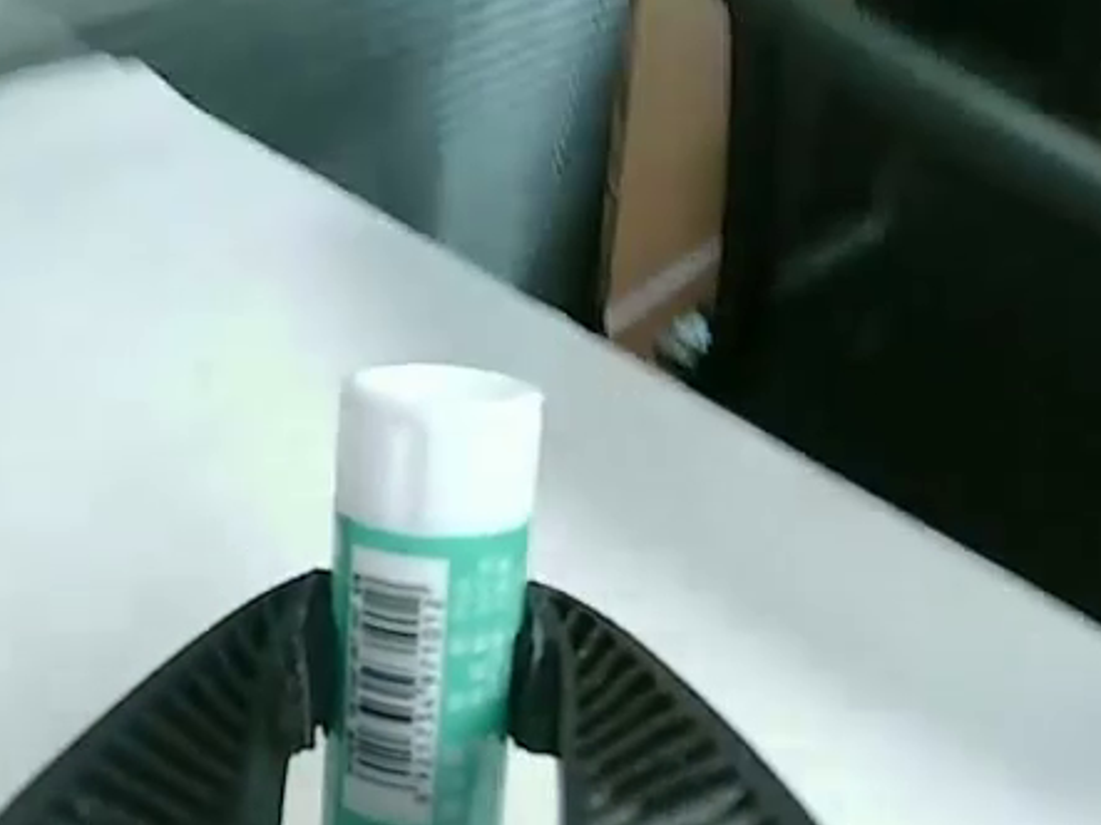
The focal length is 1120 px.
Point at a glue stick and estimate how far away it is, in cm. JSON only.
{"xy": [438, 443], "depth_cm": 11.9}
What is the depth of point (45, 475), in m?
0.454
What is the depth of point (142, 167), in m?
0.607
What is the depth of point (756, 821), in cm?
9.2
